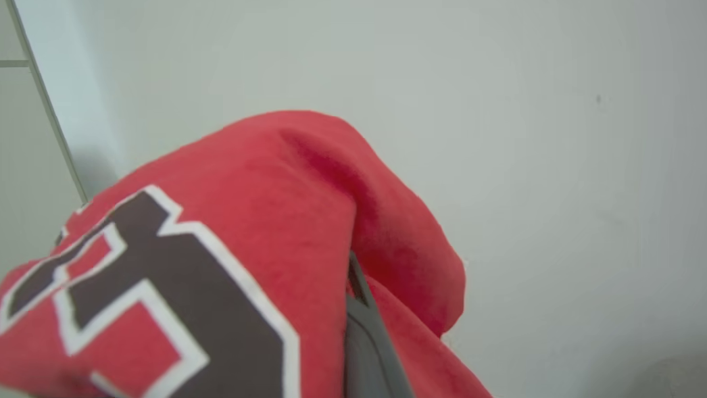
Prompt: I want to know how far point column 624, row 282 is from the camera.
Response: approx. 18.2 inches

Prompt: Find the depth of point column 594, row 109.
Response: approx. 16.9 inches

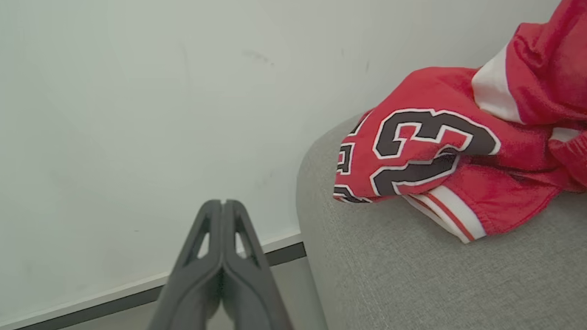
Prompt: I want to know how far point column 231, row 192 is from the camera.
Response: approx. 26.9 inches

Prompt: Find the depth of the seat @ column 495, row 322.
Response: approx. 8.7 inches

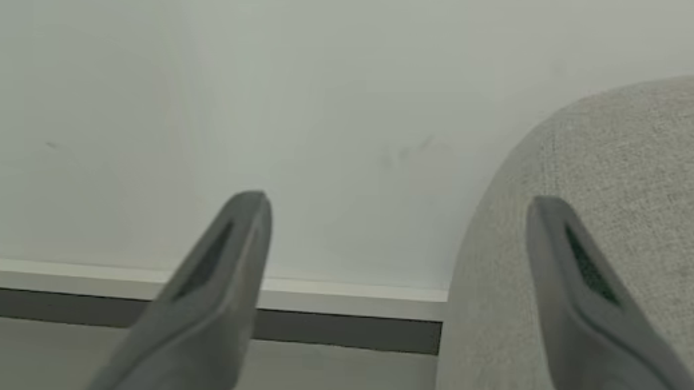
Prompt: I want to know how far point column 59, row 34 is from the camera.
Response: approx. 19.1 inches

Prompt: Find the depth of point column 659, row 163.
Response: approx. 8.6 inches

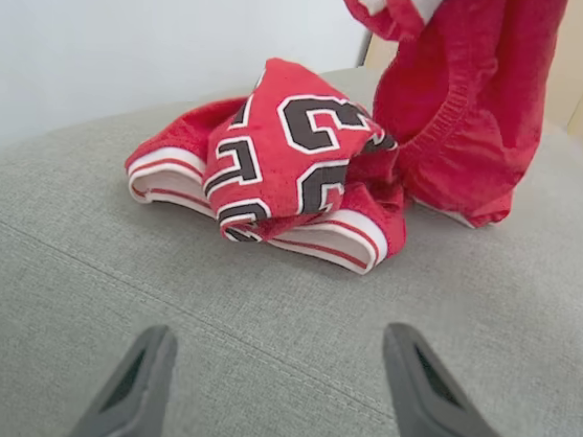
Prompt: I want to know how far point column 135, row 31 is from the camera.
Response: approx. 26.7 inches

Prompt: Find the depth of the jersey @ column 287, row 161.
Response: approx. 10.7 inches

